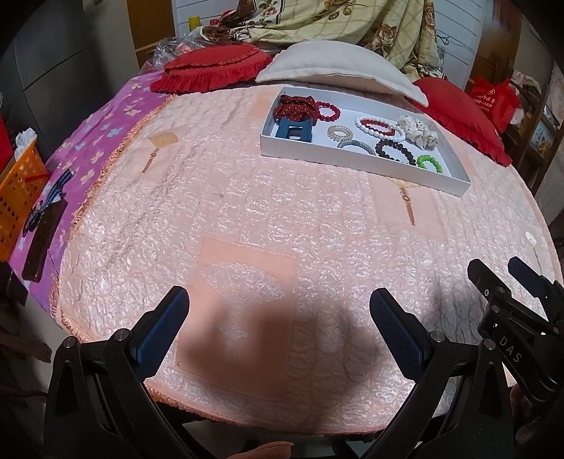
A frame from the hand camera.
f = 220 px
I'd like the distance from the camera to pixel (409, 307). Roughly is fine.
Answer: 174 mm from the camera.
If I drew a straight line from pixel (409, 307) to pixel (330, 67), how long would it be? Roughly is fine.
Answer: My estimate is 499 mm.
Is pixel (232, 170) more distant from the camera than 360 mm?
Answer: Nope
